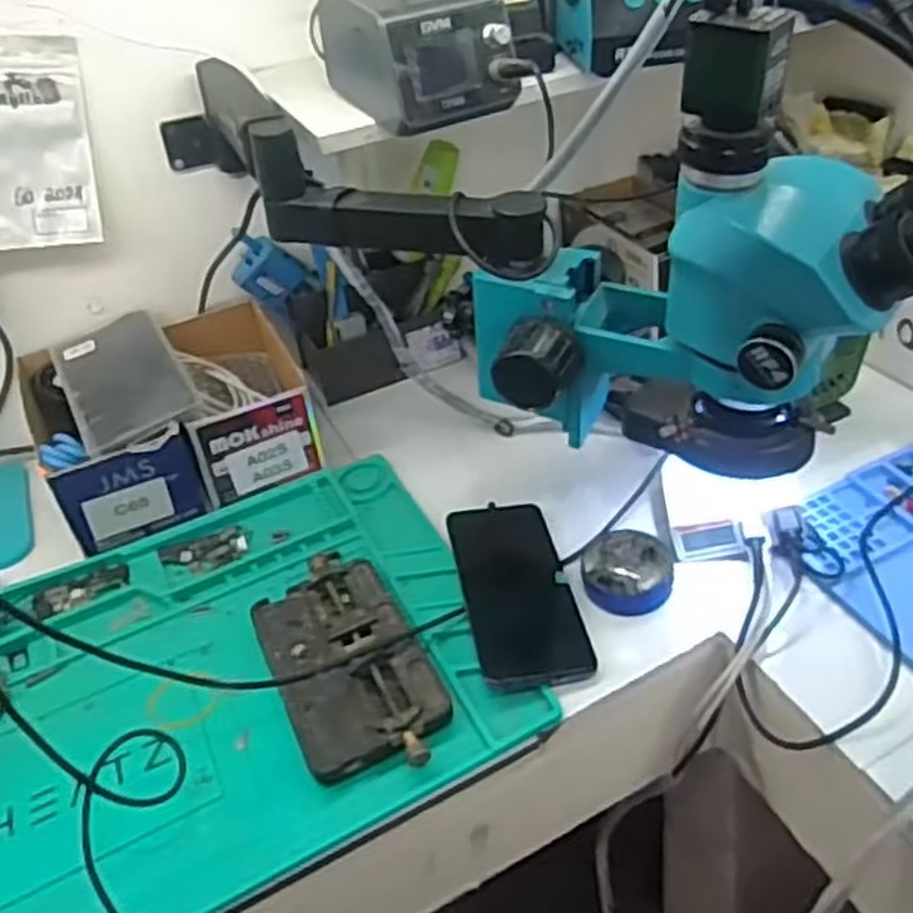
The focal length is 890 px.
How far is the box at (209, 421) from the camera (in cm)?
74.5
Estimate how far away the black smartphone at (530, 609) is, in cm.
60.8
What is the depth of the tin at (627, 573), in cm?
61.5
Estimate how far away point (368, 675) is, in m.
0.56
